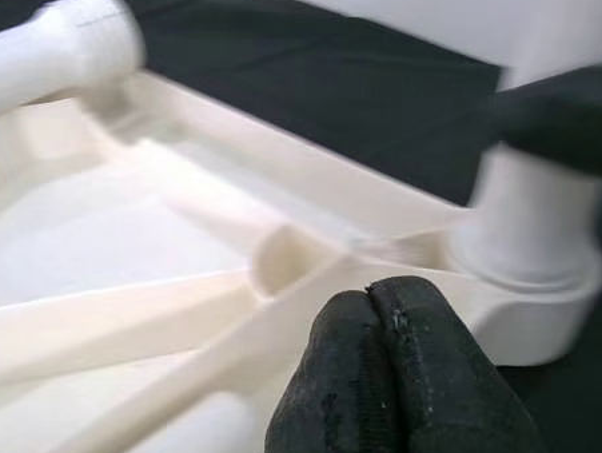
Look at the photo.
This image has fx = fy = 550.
Looking through the camera, the spot at pixel (242, 277) is about 0.204 m away.
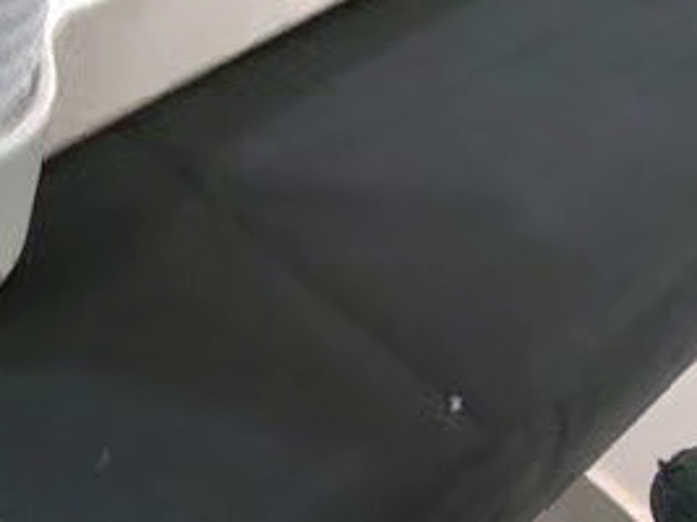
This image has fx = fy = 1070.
Looking through the camera, the spot at pixel (103, 473) is about 0.183 m away.
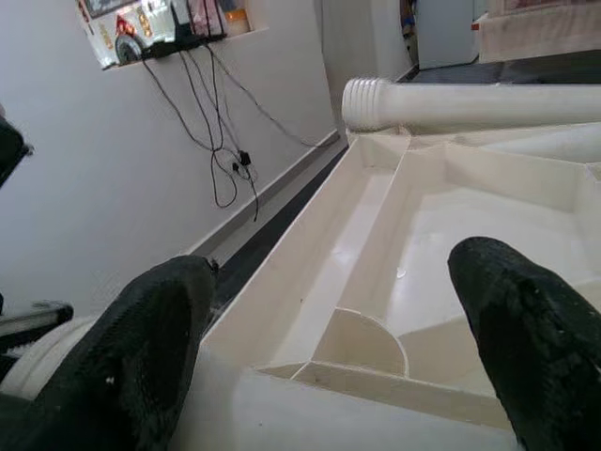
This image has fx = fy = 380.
Looking through the camera, the spot at pixel (350, 349) is about 0.162 m away.
